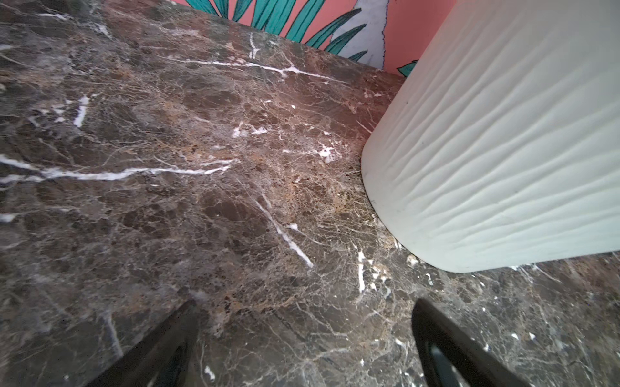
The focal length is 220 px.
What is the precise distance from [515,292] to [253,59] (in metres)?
0.474

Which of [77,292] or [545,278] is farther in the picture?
[545,278]

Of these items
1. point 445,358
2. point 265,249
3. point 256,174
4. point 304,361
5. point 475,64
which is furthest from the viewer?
point 256,174

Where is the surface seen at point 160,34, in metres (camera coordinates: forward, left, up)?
(0.307, 0.202, 0.202)

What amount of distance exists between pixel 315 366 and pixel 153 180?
210 mm

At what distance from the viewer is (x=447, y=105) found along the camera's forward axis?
0.167 meters

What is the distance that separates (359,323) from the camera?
7.95 inches

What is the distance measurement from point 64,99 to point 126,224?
14.9 centimetres

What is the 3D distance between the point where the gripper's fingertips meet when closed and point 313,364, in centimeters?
11.7

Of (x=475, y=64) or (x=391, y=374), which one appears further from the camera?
(x=391, y=374)

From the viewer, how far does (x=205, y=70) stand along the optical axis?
29.9 cm

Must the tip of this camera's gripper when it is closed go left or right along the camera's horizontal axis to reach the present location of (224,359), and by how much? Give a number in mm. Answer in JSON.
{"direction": "left", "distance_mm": 58}

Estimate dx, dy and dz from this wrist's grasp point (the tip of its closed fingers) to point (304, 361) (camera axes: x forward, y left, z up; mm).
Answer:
(81, -1, -80)

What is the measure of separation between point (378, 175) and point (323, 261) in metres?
0.111

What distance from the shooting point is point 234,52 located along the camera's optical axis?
0.336 m

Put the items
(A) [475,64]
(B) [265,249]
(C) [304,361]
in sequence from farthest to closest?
1. (B) [265,249]
2. (C) [304,361]
3. (A) [475,64]

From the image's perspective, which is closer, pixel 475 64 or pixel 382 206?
pixel 475 64

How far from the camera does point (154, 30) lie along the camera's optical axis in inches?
12.04

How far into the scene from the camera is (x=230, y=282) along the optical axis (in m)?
0.186

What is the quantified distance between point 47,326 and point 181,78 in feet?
0.840

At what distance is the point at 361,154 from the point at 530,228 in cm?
19.0

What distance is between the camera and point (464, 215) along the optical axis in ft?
0.600

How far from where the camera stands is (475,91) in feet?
0.482

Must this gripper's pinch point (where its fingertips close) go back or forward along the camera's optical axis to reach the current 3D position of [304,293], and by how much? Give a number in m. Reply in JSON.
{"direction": "forward", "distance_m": 0.105}

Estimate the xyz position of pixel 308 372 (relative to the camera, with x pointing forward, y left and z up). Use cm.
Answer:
(17.2, -0.4, -13.7)

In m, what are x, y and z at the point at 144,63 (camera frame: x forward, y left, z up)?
(0.272, 0.200, 0.144)

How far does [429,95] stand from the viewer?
183 mm
